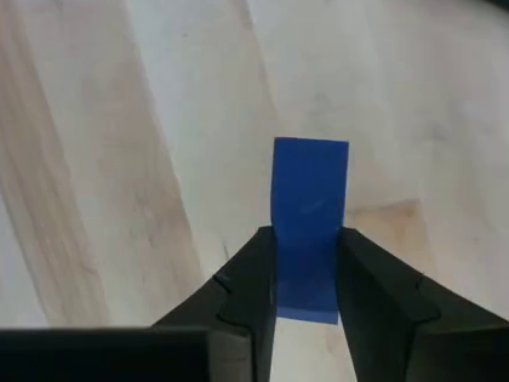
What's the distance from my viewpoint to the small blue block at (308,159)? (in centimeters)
9.7 centimeters
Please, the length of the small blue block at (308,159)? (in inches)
1.8 inches
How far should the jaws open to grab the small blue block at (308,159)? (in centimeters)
1.6 centimeters
